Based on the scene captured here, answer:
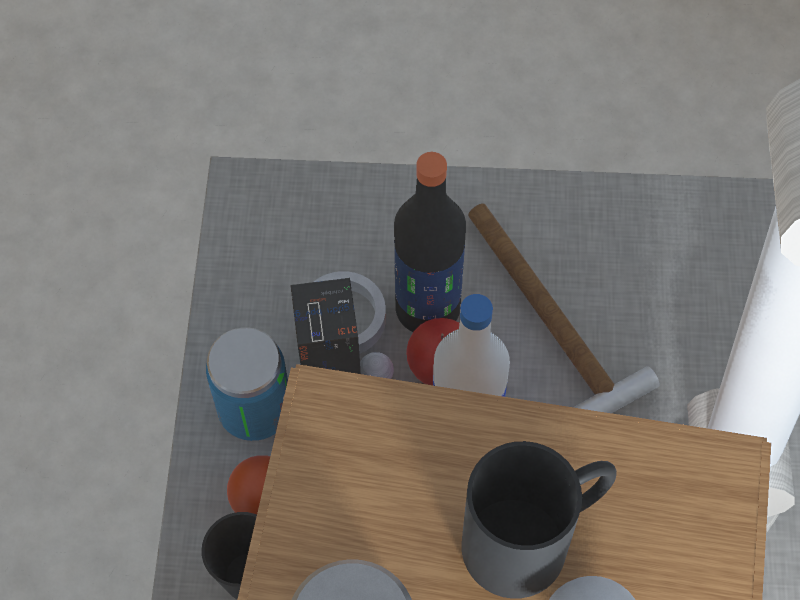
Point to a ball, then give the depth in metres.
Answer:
[376,365], 1.610 metres

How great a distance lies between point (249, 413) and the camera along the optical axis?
5.046 ft

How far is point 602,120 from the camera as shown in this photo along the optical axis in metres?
2.863

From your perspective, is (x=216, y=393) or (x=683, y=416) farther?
(x=683, y=416)

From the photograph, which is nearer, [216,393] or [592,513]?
[592,513]

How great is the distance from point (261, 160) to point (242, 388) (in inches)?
15.23

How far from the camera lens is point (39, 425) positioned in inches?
100.93

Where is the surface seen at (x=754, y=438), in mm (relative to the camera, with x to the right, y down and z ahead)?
(255, 100, 1041)

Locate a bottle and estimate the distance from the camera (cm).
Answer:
(429,248), 150.1 cm

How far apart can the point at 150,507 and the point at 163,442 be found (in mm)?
121

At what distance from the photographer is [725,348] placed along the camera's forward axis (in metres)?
1.662

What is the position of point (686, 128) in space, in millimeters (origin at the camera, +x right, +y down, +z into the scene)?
(564, -338, 2853)

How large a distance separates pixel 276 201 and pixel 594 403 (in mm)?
460

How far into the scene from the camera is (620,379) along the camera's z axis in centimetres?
164.4

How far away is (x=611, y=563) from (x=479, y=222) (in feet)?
2.527

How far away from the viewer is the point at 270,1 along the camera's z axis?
9.862 feet

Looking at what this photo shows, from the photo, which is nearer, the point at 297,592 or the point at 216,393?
the point at 297,592

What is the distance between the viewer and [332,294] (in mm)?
1481

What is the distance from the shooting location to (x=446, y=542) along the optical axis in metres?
1.006
